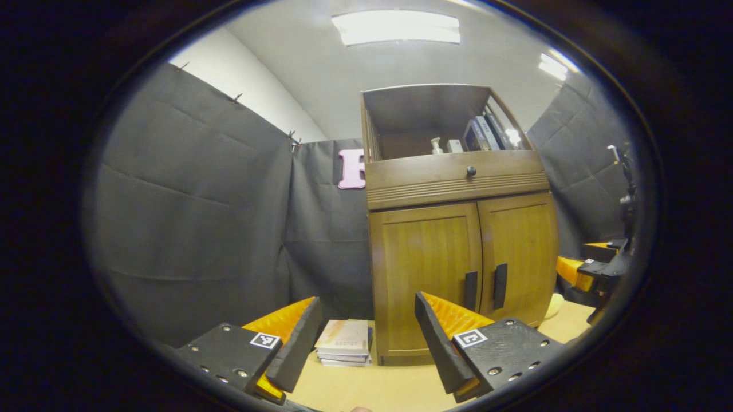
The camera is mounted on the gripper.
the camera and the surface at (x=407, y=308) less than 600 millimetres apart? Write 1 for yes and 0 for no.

1

